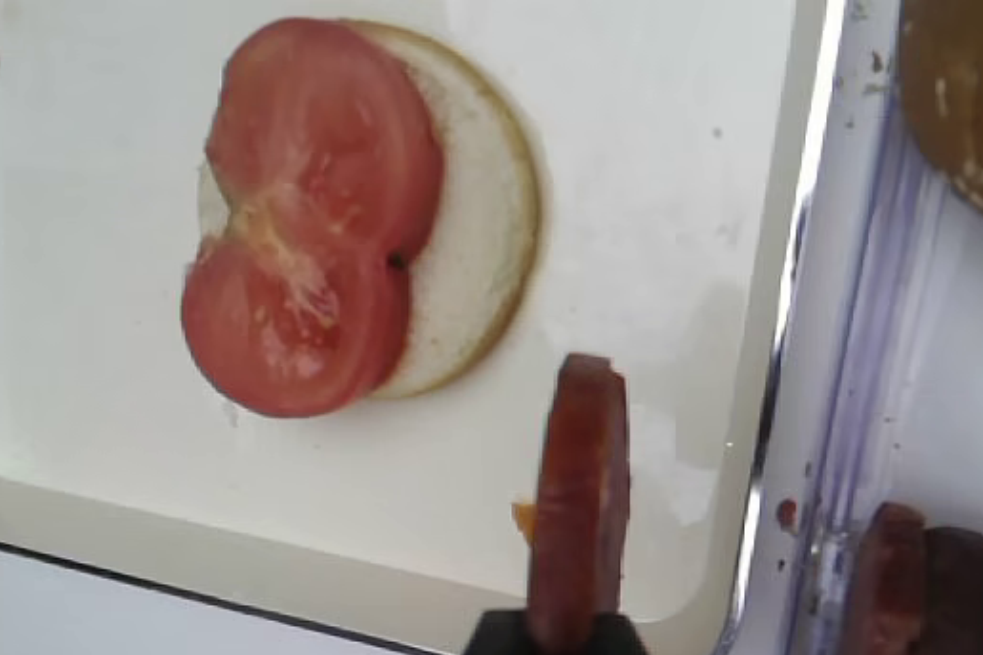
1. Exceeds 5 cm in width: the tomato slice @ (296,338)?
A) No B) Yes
A
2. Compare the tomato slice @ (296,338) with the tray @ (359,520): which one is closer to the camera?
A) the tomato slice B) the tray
A
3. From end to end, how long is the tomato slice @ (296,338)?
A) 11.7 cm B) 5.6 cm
B
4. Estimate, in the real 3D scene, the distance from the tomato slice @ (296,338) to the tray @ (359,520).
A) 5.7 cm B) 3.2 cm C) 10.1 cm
A
